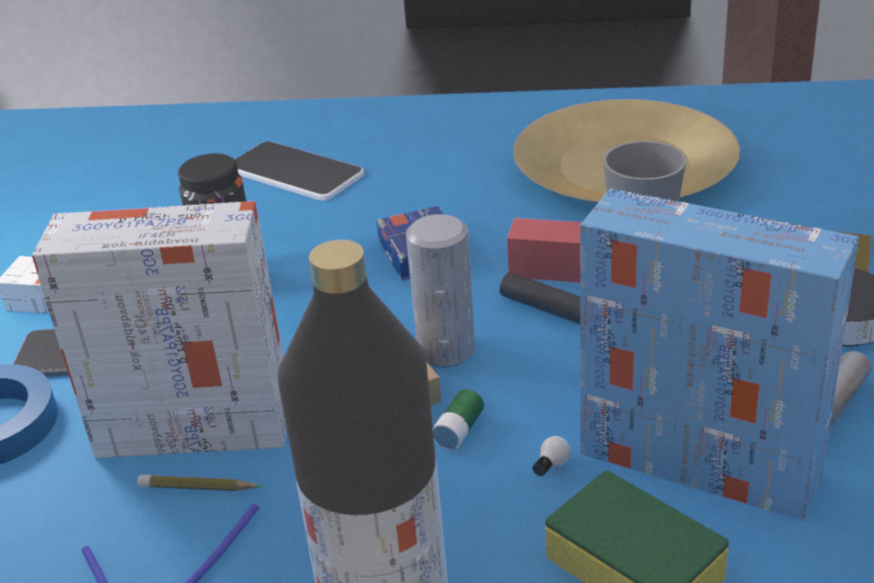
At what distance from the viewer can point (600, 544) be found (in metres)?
0.82

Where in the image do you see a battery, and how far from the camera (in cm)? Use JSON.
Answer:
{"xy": [458, 419], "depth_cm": 96.5}

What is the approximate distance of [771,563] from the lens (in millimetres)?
847

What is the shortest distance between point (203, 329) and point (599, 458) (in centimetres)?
33.2

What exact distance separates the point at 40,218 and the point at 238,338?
53.2cm

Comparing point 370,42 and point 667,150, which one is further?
point 370,42

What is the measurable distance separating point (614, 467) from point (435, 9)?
2791 millimetres

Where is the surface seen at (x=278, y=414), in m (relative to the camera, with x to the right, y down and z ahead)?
(-0.131, 0.102, 0.969)

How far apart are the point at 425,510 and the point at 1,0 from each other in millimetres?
3843

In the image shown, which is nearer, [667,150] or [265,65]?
[667,150]

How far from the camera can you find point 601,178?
1324mm

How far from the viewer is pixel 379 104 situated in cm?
153.6

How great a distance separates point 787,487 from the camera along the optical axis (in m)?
0.87

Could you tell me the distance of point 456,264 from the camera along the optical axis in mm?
1002

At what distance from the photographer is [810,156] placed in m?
1.34

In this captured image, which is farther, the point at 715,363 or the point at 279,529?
the point at 279,529

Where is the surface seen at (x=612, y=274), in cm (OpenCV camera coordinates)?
(12.6, -1.2, 84.3)

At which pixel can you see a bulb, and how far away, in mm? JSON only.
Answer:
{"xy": [552, 455], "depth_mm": 930}

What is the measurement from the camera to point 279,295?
3.871ft
